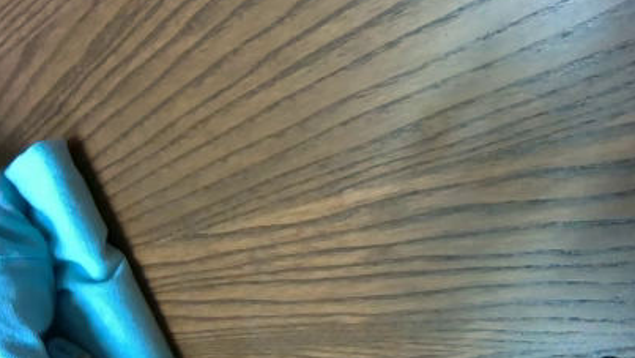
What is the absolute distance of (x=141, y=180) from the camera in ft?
0.85

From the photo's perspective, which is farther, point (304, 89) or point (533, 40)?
point (304, 89)

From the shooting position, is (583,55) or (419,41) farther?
(419,41)

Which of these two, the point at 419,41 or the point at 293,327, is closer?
the point at 419,41

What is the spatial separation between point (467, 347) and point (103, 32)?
210 millimetres

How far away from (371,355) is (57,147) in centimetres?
18.5

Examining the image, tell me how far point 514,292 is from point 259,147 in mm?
114

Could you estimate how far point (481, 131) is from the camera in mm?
163

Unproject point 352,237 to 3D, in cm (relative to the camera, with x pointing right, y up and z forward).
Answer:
(1.4, -2.3, 20.2)

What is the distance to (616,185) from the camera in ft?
0.48

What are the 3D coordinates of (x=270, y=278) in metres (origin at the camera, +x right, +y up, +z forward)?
(-0.021, -0.045, 0.233)

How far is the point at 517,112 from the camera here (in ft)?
0.51

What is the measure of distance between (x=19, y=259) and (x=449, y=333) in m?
0.21

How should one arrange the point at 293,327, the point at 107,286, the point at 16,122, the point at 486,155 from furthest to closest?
the point at 16,122, the point at 107,286, the point at 293,327, the point at 486,155

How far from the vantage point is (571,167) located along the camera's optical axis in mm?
152

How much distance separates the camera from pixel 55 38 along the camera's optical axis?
10.26 inches

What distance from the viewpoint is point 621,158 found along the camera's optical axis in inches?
5.65

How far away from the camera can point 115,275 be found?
267 mm

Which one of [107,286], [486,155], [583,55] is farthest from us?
[107,286]

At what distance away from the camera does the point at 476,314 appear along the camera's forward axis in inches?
7.21

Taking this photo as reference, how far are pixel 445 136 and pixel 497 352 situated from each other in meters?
0.08

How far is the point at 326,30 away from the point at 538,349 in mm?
135

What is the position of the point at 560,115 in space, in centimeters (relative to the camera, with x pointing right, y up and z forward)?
(7.2, 1.9, 14.9)
